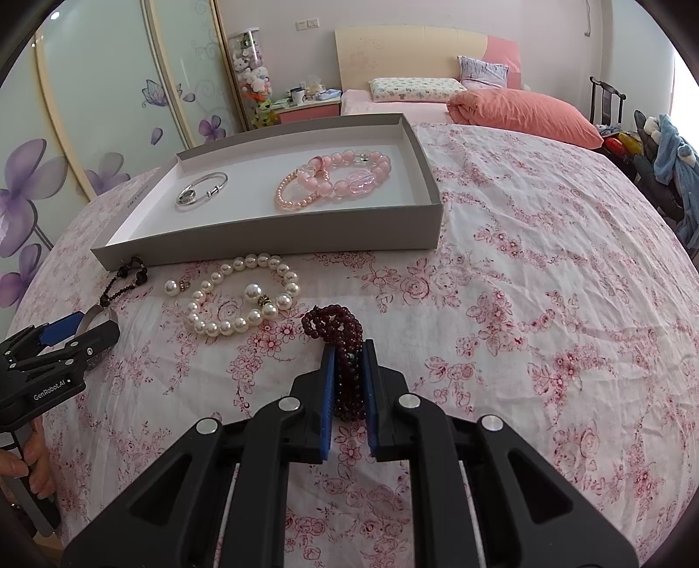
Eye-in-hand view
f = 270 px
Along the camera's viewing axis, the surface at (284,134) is 296mm out.
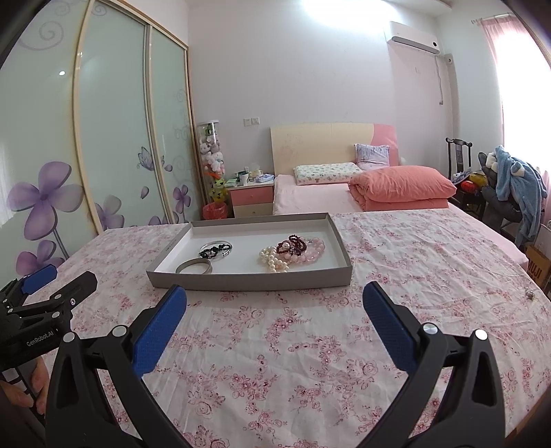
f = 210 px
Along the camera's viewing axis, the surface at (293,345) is 207mm out.
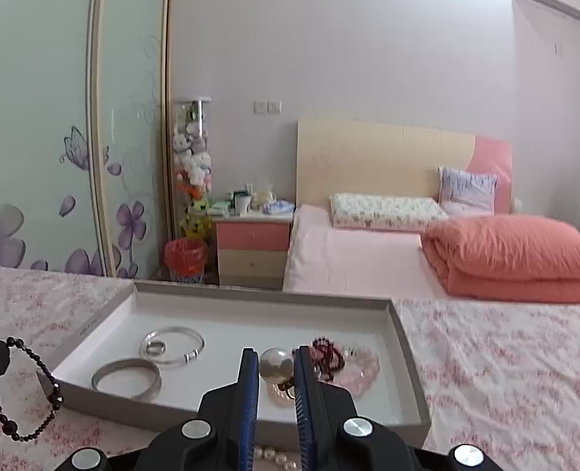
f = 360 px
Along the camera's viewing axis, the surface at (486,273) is 1106mm out.
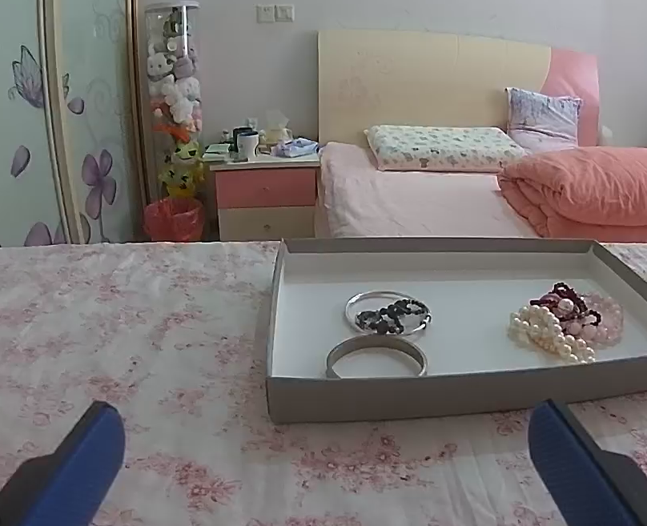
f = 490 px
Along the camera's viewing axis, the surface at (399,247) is 461mm out.
